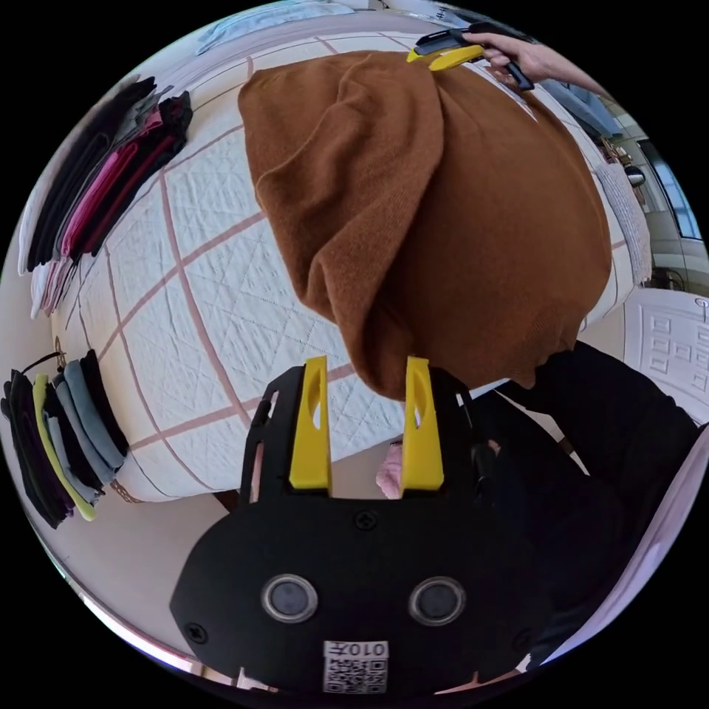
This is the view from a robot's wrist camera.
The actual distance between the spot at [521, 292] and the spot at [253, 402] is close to 0.372 m.
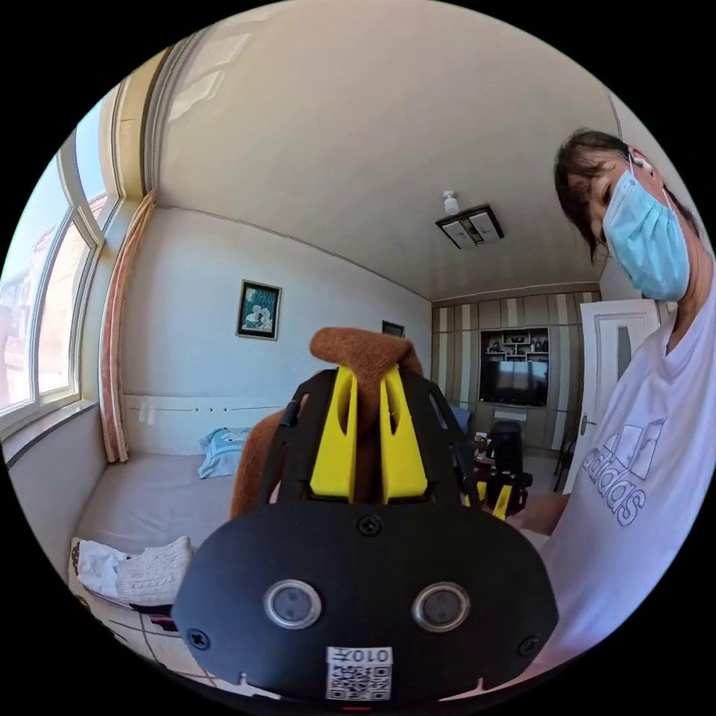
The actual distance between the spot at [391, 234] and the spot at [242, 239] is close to 1.979 m.
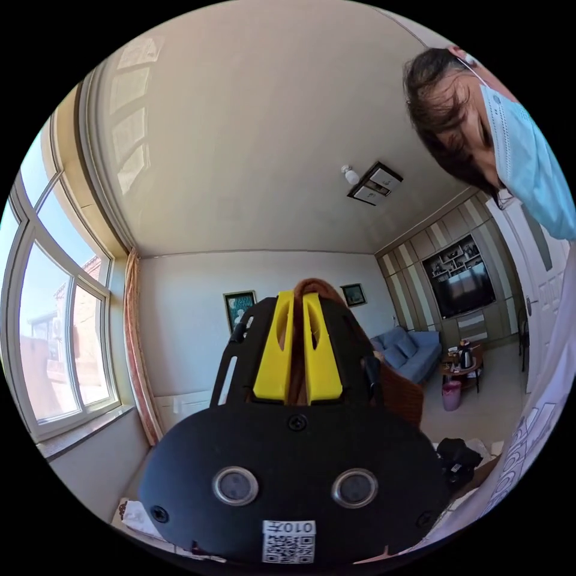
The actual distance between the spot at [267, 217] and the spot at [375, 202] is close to 1.769 m.
